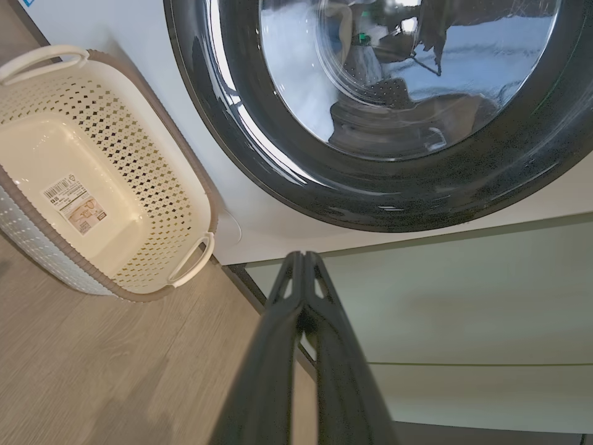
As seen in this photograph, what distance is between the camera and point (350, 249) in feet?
1.750

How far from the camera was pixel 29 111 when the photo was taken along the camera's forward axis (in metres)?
0.394

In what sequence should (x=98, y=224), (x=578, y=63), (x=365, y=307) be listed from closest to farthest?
(x=578, y=63), (x=98, y=224), (x=365, y=307)

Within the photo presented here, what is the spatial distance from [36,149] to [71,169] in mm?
51

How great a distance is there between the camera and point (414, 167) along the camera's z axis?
0.388 metres

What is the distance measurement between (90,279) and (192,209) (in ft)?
0.687

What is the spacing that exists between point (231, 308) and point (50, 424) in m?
0.381

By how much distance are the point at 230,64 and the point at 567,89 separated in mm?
373

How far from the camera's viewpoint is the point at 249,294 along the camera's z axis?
778mm

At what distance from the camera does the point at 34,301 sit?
397 mm

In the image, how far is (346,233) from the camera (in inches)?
20.05

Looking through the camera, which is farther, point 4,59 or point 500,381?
point 500,381

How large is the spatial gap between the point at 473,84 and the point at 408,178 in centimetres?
12.9

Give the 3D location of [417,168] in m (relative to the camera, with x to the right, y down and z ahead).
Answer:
(0.157, -0.070, 0.387)

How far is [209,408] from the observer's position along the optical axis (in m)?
0.624

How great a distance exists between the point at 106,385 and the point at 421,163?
559 millimetres

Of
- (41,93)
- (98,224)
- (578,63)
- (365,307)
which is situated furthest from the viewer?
(365,307)

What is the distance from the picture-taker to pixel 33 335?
1.278ft

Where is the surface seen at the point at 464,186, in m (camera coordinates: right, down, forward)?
(0.208, -0.045, 0.368)

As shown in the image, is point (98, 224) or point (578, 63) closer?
point (578, 63)

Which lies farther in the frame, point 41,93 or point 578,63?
point 41,93

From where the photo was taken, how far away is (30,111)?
15.58 inches

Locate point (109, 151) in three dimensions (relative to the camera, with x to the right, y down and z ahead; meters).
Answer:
(-0.308, -0.117, 0.493)
